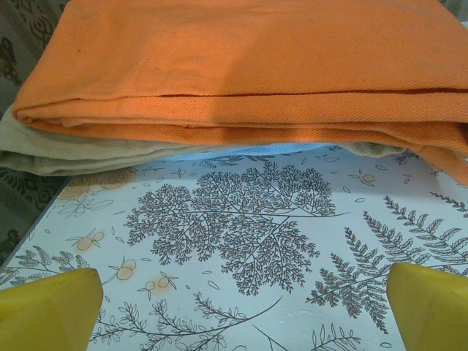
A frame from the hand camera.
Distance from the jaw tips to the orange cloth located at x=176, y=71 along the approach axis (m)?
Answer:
0.129 meters
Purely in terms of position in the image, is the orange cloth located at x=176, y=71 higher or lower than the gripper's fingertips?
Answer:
Higher
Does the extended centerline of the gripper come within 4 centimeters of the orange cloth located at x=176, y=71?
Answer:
No
